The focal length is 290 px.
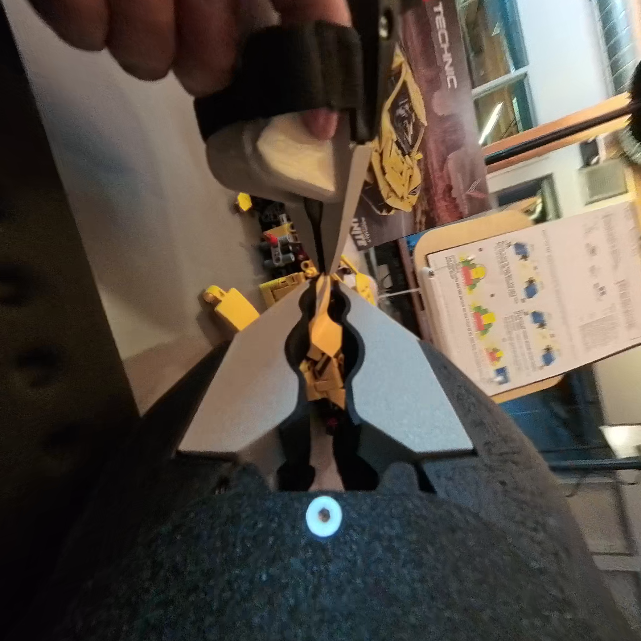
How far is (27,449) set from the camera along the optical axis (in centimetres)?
7.3

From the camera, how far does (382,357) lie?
0.088m

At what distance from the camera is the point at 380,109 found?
0.396ft

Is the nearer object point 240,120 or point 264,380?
point 264,380

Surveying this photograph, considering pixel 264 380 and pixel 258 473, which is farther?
pixel 264 380

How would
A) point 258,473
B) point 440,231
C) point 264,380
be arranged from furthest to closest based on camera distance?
point 440,231 → point 264,380 → point 258,473

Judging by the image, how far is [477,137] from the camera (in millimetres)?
476

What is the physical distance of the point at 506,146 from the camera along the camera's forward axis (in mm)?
2175

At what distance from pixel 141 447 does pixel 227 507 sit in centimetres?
2.8

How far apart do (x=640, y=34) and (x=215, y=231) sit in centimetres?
378.5

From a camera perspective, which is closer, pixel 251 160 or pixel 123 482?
pixel 123 482

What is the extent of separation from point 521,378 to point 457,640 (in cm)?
61.7

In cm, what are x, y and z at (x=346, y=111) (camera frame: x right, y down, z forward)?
(1.1, -8.5, 11.7)

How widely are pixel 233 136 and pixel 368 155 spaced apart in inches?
2.29

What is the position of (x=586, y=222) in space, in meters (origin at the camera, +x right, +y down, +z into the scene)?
(0.508, -0.188, 0.536)

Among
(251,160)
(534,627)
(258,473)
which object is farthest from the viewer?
(251,160)

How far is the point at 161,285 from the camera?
0.143m

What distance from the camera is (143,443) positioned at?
67 mm

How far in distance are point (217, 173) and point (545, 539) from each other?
15.1 cm

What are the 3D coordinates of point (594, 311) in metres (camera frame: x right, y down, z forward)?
(0.531, -0.020, 0.547)

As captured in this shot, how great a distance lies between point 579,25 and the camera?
2.832m

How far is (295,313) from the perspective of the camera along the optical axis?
10.9 cm

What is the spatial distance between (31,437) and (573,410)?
5.169 m
